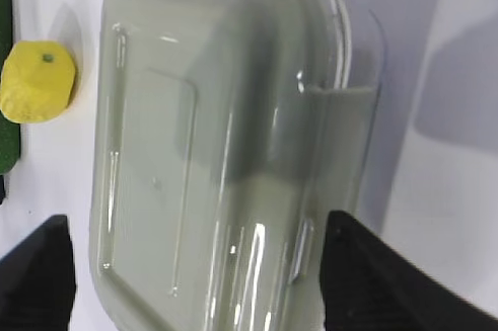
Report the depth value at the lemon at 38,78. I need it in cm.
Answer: Around 30.4 cm.
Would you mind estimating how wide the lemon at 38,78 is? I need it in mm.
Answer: About 43 mm across.
